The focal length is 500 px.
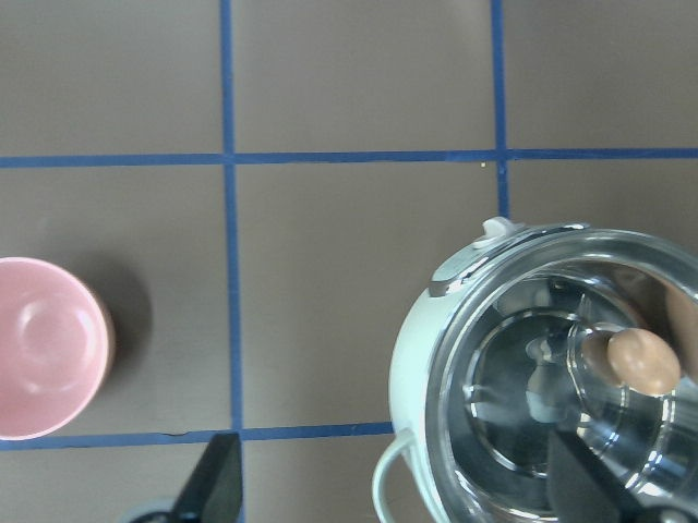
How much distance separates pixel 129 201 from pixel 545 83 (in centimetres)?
38.3

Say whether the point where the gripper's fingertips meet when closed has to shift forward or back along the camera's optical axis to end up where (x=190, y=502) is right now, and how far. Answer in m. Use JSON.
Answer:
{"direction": "back", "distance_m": 0.049}

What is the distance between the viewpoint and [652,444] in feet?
1.259

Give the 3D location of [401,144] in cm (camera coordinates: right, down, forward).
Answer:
(4.3, -10.3, 44.7)

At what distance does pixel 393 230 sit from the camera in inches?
17.41

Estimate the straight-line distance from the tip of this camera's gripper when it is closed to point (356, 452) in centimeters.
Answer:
28.9

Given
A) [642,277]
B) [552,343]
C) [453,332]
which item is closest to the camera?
[453,332]

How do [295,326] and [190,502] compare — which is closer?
[190,502]

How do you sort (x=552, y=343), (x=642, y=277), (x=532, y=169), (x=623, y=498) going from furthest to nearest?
(x=532, y=169) → (x=552, y=343) → (x=642, y=277) → (x=623, y=498)

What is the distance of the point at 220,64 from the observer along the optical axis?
443 millimetres

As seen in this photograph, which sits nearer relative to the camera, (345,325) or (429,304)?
(429,304)

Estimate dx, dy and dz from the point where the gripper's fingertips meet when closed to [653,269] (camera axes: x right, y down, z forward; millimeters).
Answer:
(185, -53, 169)

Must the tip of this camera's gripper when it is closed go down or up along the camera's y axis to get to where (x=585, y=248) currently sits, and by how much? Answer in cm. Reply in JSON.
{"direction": "up", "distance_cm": 6.6}

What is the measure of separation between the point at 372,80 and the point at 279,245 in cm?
16.9

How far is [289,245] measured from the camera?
1.433 ft

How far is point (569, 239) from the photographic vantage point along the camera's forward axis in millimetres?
320

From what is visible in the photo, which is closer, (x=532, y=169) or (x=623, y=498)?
(x=623, y=498)

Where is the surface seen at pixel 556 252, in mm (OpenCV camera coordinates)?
(129, -5, 321)

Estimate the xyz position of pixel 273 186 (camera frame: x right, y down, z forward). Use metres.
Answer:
(-0.070, -0.064, 0.439)

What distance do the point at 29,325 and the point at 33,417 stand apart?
0.248 ft

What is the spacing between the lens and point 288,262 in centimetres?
43.6

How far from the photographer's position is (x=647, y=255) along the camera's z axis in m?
0.324

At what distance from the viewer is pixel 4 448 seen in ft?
1.358

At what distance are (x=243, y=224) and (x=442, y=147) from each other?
188mm

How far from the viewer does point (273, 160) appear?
1.444ft

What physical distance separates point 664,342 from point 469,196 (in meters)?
0.189
